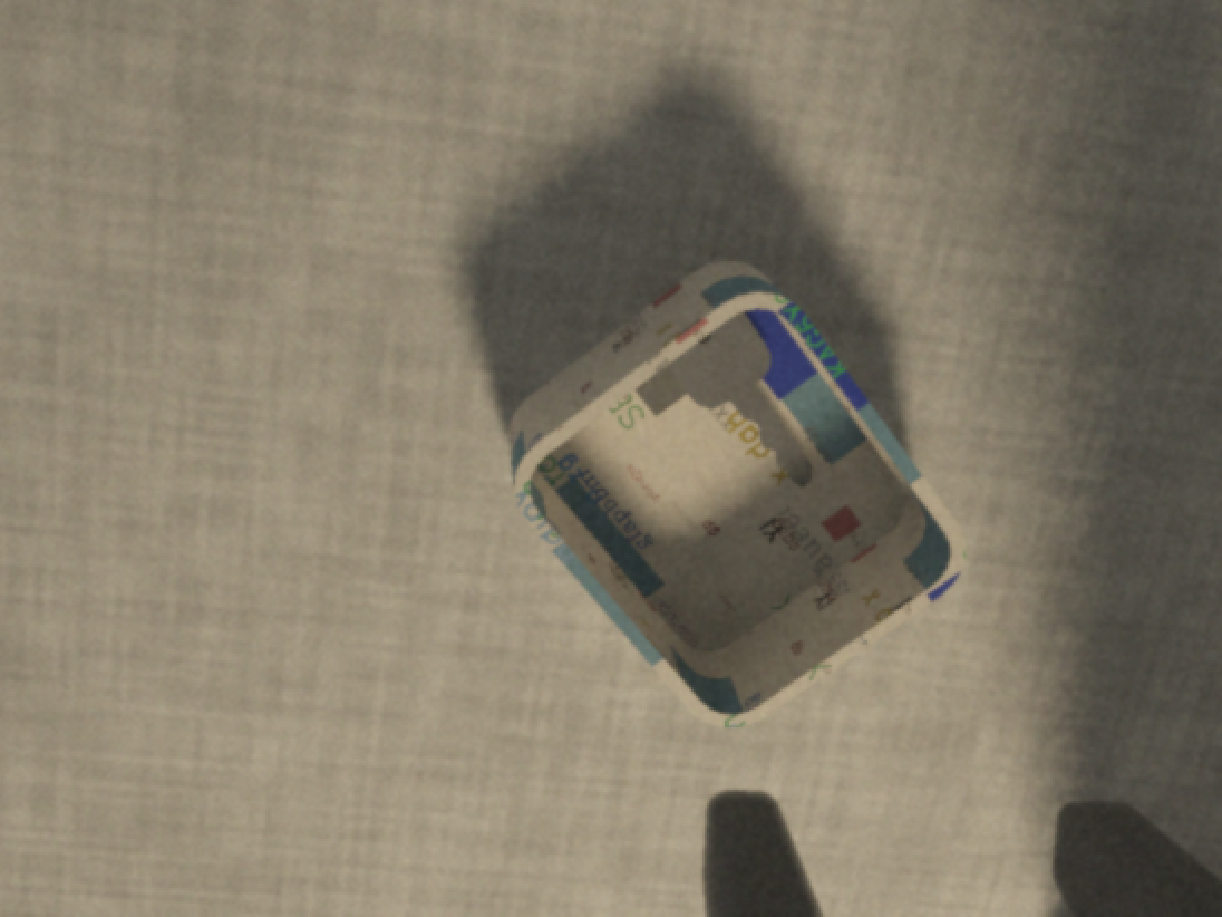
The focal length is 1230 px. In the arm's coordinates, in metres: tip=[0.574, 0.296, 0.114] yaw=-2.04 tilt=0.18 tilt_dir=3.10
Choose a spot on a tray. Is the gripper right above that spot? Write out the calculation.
Tray: at (723, 509)
Spot straight below the gripper: (612, 277)
Gap right in the image ≈ 0.032 m
Gap up in the image ≈ -0.060 m
Image right, in the arm's axes = (cos(yaw), sin(yaw)) = (cos(-2.04), sin(-2.04)) = (-0.452, -0.892)
Image up, in the arm's axes = (-sin(yaw), cos(yaw)) = (0.892, -0.452)
Move = gap right · image right + gap up · image up = 0.032 · (-0.452, -0.892) + (-0.060) · (0.892, -0.452) = (-0.068, -0.001) m
Goal = tip + move = (0.574, 0.296) + (-0.068, -0.001) = (0.506, 0.295) m
Distance to move = √((-0.068)² + (-0.001)²) = 0.068 m
Lined up (within 0.02 m)? 0.068 ≥ 0.02, so no
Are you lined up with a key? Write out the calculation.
Key: at (734, 382)
Spot straight below the gripper: (612, 277)
Gap right in the image ≈ 0.031 m
Gap up in the image ≈ -0.024 m
Image right, in the arm's axes = (cos(yaw), sin(yaw)) = (cos(-2.04), sin(-2.04)) = (-0.452, -0.892)
Image up, in the arm's axes = (-sin(yaw), cos(yaw)) = (0.892, -0.452)
Move = gap right · image right + gap up · image up = 0.031 · (-0.452, -0.892) + (-0.024) · (0.892, -0.452) = (-0.035, -0.017) m
Goal = tip + move = (0.574, 0.296) + (-0.035, -0.017) = (0.539, 0.279) m
Distance to move = √((-0.035)² + (-0.017)²) = 0.039 m
Lined up (within 0.02 m)? 0.039 ≥ 0.02, so no
